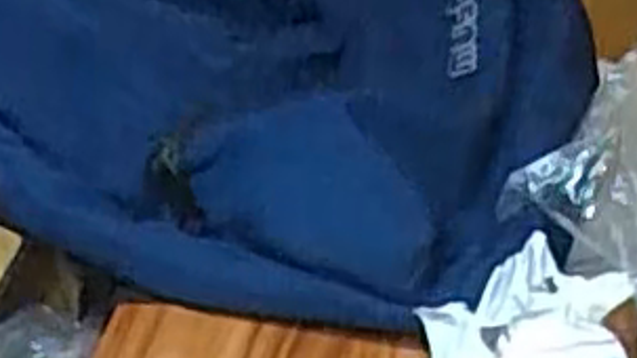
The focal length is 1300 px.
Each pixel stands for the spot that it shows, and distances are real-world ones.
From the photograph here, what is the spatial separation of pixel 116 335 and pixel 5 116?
0.465 ft

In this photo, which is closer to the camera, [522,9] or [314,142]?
[314,142]

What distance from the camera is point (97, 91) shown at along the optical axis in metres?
0.74

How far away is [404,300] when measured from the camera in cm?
63.7

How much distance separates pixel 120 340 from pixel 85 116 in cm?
12.7

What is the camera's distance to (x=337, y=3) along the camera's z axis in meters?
0.87

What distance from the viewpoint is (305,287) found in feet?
2.14

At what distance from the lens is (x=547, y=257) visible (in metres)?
0.64

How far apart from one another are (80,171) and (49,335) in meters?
0.10

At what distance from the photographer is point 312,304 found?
2.144 ft

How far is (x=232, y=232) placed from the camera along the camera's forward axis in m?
0.66

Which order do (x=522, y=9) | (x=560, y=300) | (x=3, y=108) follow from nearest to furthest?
(x=560, y=300)
(x=3, y=108)
(x=522, y=9)

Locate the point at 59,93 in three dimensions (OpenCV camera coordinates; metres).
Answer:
(-0.147, -0.049, 0.740)

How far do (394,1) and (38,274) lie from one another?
0.933ft

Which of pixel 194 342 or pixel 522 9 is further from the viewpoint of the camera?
pixel 522 9

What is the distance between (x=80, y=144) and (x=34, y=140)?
1.07 inches

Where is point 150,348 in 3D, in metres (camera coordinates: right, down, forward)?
(-0.088, 0.088, 0.672)

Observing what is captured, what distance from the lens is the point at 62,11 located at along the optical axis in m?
0.82

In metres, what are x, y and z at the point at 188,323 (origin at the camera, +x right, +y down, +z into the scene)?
(-0.067, 0.074, 0.666)

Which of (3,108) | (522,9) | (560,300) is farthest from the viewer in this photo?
(522,9)

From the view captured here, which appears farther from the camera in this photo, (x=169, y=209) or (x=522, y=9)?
(x=522, y=9)

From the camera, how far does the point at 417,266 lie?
65.7 centimetres

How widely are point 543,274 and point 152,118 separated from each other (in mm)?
224
